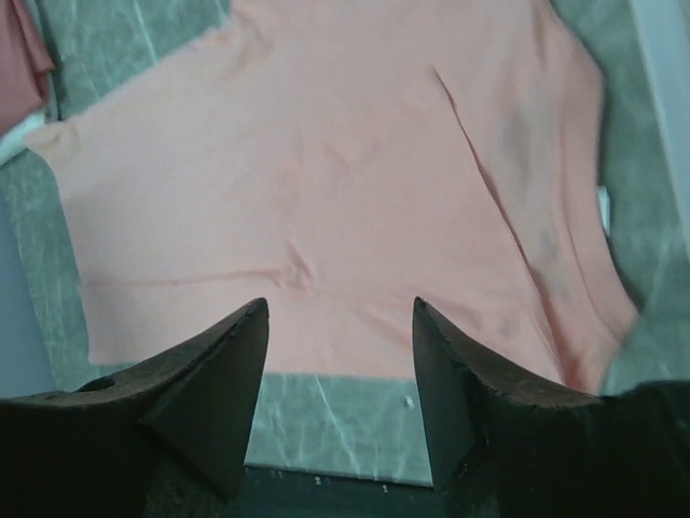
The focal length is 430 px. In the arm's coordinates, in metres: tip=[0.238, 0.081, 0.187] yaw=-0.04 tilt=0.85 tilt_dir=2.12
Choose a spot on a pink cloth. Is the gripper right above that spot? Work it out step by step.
Pink cloth: pixel (336, 161)
Where the gripper would land: (485, 241)
Offset right in the image ~ -0.124 m
Offset up in the image ~ 0.056 m
Image right, in the arm's axes = (cos(yaw), sin(yaw)) = (cos(-0.04), sin(-0.04)) = (0.999, -0.040)
Image up, in the arm's axes = (-sin(yaw), cos(yaw)) = (0.040, 0.999)
Move = offset right * image right + offset up * image up = -0.124 * (0.999, -0.040) + 0.056 * (0.040, 0.999) = (-0.122, 0.061) m
Goal = tip + move = (0.238, 0.081) + (-0.122, 0.061) = (0.116, 0.142) m
Distance to move = sqrt((-0.122)**2 + 0.061**2) = 0.136 m
Lined up (within 0.02 m)? 0.136 >= 0.02, so no
